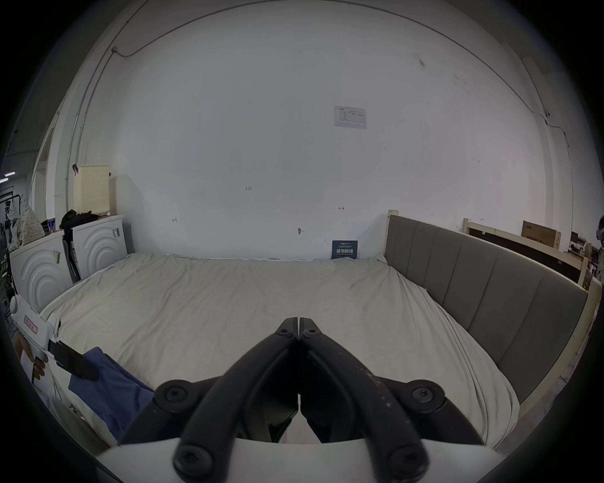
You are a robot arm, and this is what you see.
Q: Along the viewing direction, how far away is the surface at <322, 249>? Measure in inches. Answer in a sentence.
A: The z-distance from the camera to the surface at <322, 249> is 47.7 inches.
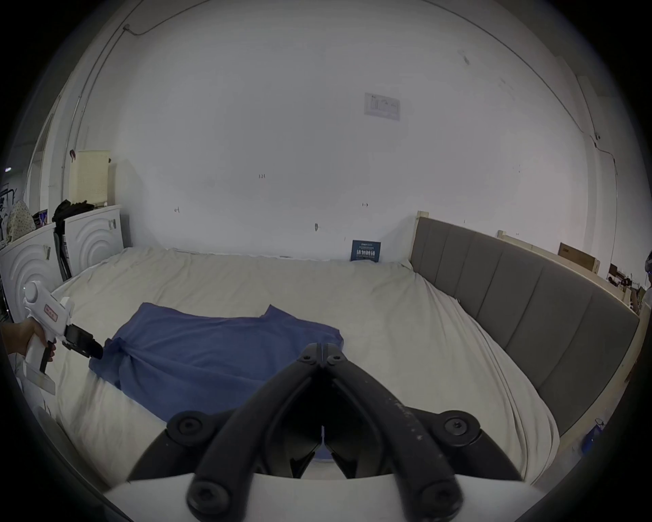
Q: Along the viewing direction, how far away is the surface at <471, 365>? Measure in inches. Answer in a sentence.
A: The z-distance from the camera to the surface at <471, 365> is 13.4 inches.
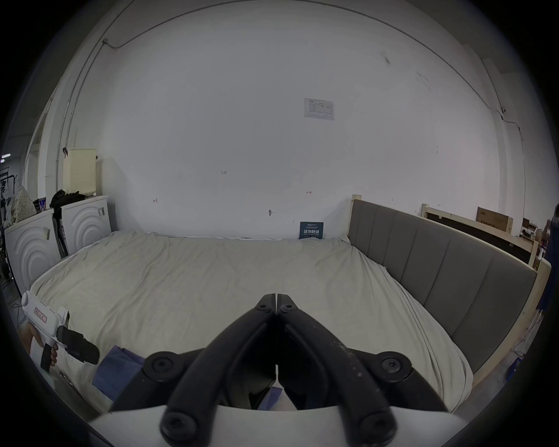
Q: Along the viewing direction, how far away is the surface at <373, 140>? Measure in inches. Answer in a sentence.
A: The z-distance from the camera to the surface at <373, 140> is 42.1 inches.
